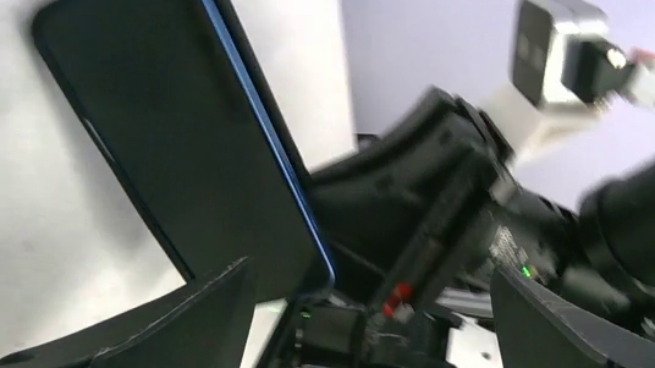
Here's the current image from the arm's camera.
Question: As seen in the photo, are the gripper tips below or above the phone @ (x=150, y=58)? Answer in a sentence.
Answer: The gripper tips appear below the phone @ (x=150, y=58) in the photo.

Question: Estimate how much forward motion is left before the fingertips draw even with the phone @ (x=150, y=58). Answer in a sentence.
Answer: Measured along the approach axis, the fingertips are short of the phone @ (x=150, y=58) by 7.7 cm.

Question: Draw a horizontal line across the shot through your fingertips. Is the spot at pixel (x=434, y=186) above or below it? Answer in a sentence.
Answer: The spot at pixel (x=434, y=186) appears above the fingertips in the shot.

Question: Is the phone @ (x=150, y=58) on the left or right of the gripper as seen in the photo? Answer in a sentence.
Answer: The phone @ (x=150, y=58) is positioned to the gripper's left.

